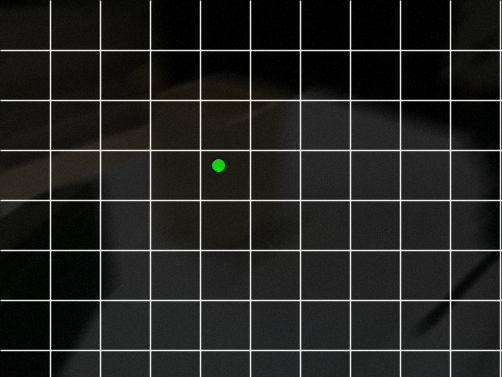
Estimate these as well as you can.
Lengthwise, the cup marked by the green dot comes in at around 13.8 cm.
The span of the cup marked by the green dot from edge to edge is 9.5 cm.
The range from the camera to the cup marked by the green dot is 33.7 cm.
